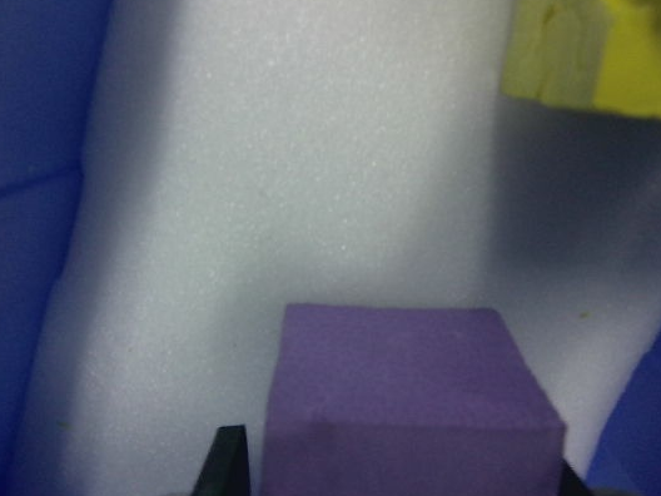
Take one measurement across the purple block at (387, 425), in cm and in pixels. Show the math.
Physical span: about 5.8 cm
Endpoints: (266, 422), (563, 431)
Span in the image = sqrt((563 - 266)^2 + (431 - 422)^2) = 297 px
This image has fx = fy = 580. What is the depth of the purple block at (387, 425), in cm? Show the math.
Distance = focal length * physical span / span in the image = 580 * 5.8 / 297 = 11.3 cm
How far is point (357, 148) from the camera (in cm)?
15.7
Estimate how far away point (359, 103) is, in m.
0.154
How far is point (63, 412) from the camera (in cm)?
17.8
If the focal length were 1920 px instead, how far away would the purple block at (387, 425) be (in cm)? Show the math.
Distance = focal length * physical span / span in the image = 1920 * 5.8 / 297 = 37.5 cm
